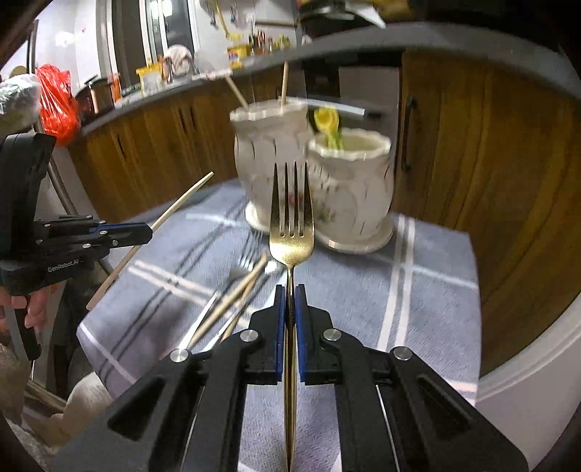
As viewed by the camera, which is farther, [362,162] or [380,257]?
[380,257]

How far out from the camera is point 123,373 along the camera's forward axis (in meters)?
0.151

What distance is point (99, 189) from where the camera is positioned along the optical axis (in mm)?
1012

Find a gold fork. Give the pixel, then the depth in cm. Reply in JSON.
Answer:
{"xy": [291, 232], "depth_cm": 14.7}

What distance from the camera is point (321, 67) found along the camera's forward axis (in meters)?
0.481

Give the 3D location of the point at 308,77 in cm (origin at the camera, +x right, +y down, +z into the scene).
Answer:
(6.5, -49.8, 55.9)

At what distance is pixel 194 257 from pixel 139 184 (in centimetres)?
122.5

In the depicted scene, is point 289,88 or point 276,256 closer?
point 276,256

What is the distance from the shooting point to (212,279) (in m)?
0.244

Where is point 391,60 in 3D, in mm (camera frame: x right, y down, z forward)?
(200, -343, 293)

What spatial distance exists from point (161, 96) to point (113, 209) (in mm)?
780

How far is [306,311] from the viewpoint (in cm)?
9.6

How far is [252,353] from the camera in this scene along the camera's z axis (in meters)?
0.073

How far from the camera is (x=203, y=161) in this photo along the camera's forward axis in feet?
4.058

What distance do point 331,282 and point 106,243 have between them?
21.1 centimetres

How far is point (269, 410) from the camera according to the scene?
134 mm

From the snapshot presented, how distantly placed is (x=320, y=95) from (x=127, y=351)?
71.3 cm

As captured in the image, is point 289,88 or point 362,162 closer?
point 362,162
